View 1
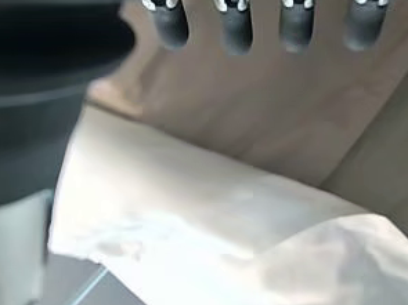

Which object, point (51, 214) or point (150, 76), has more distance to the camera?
Point (150, 76).
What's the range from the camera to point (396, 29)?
43 cm.
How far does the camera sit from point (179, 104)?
37 cm.
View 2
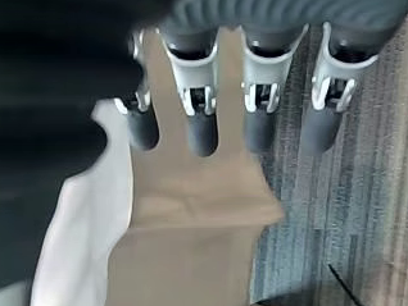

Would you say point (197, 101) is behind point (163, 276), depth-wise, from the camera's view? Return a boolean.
False
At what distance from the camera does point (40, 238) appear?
7 cm.
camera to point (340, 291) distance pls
70 cm.
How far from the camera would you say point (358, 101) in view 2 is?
69 cm.
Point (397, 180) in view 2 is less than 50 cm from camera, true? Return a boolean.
False
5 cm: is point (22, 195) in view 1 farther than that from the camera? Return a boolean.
True
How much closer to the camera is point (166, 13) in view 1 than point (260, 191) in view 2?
36 cm.
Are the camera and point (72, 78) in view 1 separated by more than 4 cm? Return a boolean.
True
